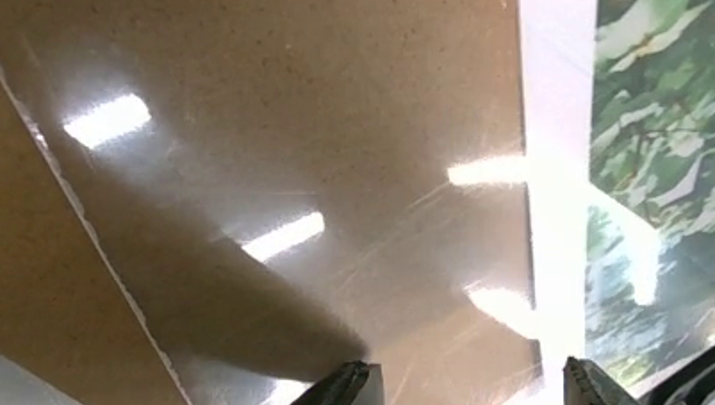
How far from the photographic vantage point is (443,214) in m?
0.13

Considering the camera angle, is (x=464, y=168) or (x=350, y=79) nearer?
(x=350, y=79)

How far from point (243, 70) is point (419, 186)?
4.3 centimetres

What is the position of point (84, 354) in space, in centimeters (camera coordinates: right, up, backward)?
(-3.8, -2.2, -11.1)

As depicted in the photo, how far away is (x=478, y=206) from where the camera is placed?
0.14m

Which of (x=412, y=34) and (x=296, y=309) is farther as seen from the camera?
(x=296, y=309)

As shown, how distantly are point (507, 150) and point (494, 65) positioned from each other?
21 mm

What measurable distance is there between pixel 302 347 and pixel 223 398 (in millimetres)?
17

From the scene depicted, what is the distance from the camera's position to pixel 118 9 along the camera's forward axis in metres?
0.08

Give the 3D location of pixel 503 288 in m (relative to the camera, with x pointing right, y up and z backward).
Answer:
(0.032, -0.019, -0.164)

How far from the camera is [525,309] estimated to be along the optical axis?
0.18m

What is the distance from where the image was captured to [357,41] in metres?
0.09

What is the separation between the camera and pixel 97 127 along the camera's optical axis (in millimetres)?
84

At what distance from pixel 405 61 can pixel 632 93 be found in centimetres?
5.7

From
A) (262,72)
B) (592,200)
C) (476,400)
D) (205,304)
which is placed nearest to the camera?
(262,72)

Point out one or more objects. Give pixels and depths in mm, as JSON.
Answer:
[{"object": "board", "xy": [154, 115], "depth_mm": 86}]

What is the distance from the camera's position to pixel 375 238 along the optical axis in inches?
4.96

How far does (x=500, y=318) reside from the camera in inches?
6.83
